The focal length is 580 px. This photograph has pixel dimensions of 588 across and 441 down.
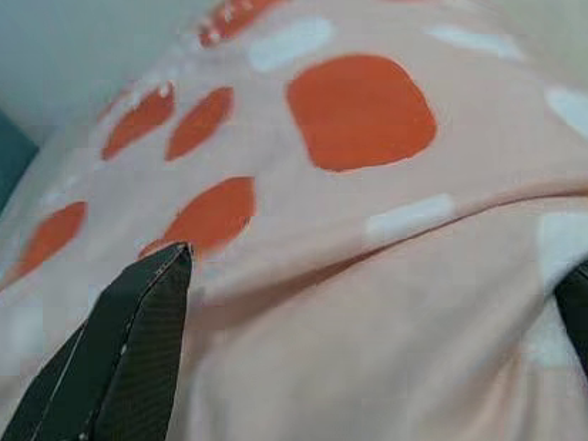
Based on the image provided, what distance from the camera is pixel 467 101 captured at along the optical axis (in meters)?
0.142

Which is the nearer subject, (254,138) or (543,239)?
(543,239)

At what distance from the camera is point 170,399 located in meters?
0.096

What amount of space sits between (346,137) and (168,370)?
76mm

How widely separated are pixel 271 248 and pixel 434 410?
4.4 cm

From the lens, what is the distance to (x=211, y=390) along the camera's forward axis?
0.106 m

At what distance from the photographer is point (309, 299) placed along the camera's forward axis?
10.9cm

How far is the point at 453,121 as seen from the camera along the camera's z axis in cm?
13.6

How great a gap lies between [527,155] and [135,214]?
116 mm

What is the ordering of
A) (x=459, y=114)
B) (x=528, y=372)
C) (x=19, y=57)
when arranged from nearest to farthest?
(x=528, y=372)
(x=459, y=114)
(x=19, y=57)

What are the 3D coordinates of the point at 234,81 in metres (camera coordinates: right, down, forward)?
(-0.023, -0.053, 0.218)

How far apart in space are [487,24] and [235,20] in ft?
0.487

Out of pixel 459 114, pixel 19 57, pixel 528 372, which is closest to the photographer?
pixel 528 372

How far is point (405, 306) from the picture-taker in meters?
0.099

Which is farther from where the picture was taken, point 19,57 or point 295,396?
point 19,57

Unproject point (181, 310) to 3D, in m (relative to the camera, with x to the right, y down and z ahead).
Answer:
(-0.020, 0.016, 0.103)

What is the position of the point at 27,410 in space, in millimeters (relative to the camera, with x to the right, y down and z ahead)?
(-33, 23, 74)

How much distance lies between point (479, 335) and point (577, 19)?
0.407 meters

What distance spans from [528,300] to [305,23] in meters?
0.162

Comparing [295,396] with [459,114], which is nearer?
[295,396]

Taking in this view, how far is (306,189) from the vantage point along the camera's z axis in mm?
136

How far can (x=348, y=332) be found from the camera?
10.0 cm

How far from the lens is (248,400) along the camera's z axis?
10.1 centimetres
